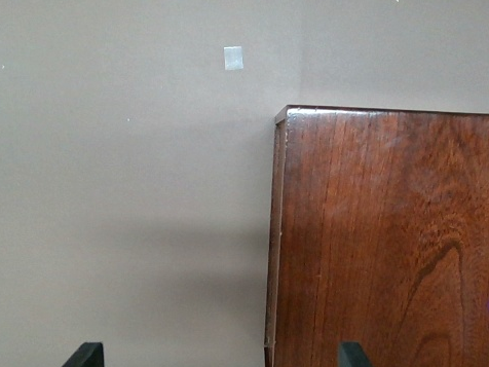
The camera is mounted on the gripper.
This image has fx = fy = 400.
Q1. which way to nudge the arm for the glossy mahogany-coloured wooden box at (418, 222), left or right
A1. right

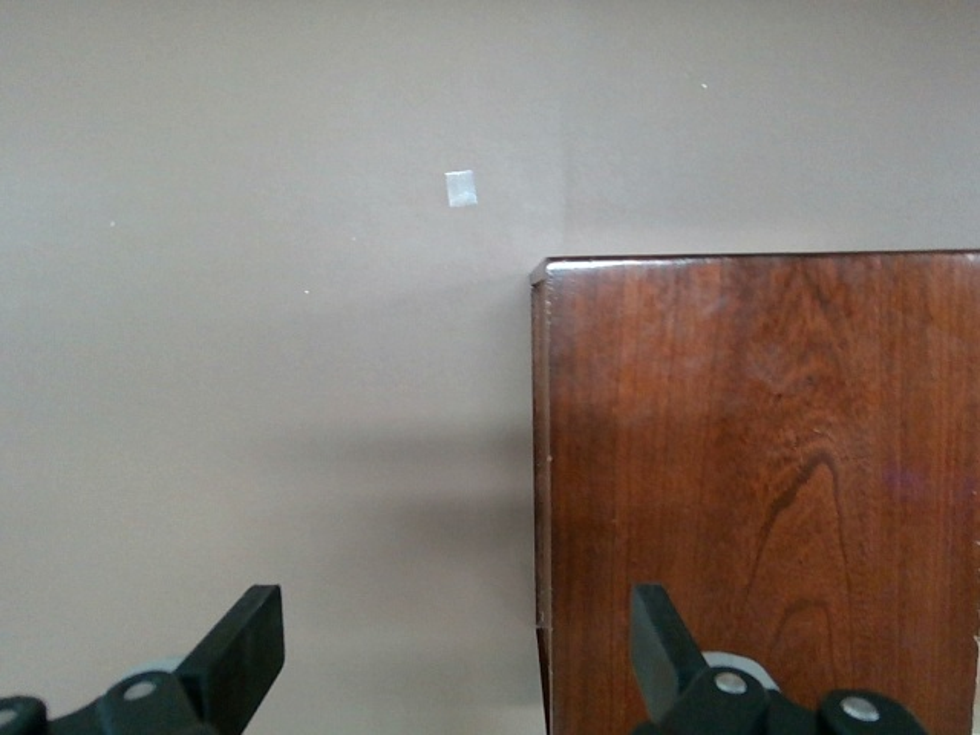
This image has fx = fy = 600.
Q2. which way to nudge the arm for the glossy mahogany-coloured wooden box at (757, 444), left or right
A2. right

